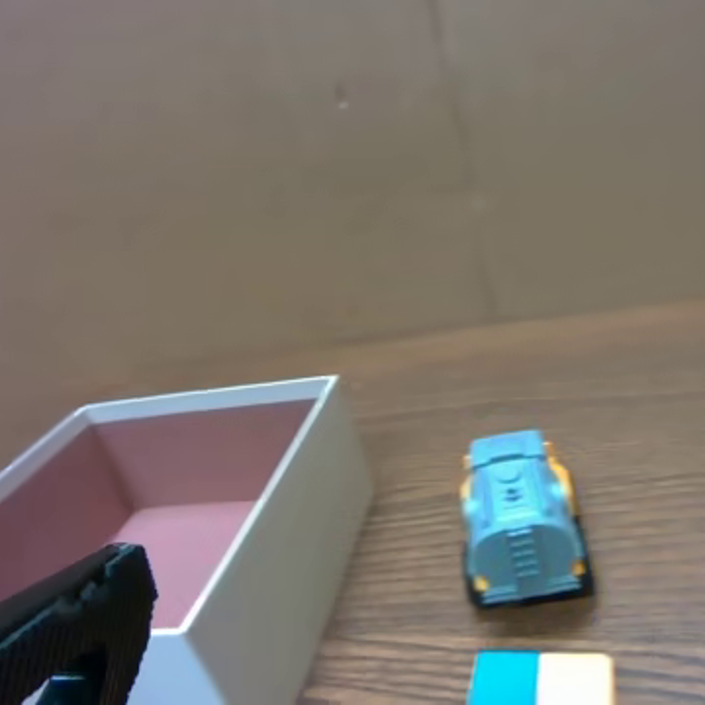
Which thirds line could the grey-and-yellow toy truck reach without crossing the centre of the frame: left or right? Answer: right
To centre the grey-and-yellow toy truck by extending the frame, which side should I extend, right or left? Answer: right
